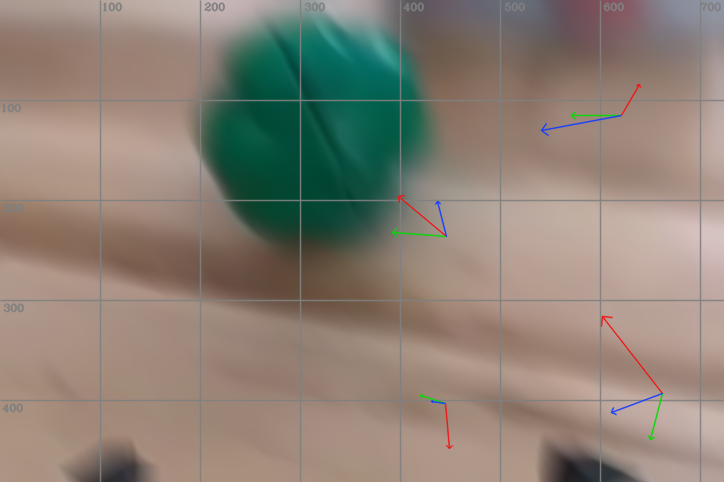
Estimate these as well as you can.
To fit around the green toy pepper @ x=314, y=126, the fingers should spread 0.041 m.
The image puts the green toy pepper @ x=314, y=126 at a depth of 0.164 m.
